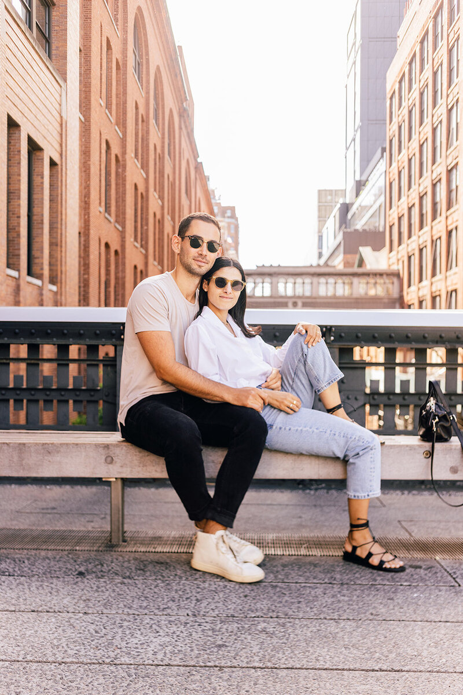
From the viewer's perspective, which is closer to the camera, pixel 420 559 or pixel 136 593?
pixel 136 593

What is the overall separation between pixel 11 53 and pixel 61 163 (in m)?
1.78

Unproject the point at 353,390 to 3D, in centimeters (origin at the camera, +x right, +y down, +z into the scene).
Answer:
(88, 31, 438)

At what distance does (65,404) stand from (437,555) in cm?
267

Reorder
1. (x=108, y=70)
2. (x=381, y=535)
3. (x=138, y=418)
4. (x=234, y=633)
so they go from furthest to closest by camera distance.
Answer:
(x=108, y=70), (x=381, y=535), (x=138, y=418), (x=234, y=633)

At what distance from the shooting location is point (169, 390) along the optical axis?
9.35 ft

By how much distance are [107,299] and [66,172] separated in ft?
6.50

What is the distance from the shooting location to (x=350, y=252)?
5875 cm

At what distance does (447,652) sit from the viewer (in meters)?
2.02

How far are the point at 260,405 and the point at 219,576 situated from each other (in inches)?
30.5

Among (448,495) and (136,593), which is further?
(448,495)

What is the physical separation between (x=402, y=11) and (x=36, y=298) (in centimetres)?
499

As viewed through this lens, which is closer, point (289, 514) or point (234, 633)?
point (234, 633)

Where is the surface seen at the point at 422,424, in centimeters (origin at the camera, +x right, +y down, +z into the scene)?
(93, 38, 299)

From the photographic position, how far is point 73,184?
628 cm

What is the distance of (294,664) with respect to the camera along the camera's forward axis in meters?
1.93

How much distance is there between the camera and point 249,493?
14.9 ft

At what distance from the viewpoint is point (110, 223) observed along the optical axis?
611cm

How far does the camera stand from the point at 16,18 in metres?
7.05

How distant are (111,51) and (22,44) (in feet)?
5.74

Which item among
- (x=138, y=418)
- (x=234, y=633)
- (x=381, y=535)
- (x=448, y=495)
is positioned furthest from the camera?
(x=448, y=495)

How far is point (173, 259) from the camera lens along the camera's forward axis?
13617 mm

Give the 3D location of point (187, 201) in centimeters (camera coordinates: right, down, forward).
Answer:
(-105, -344, 1448)
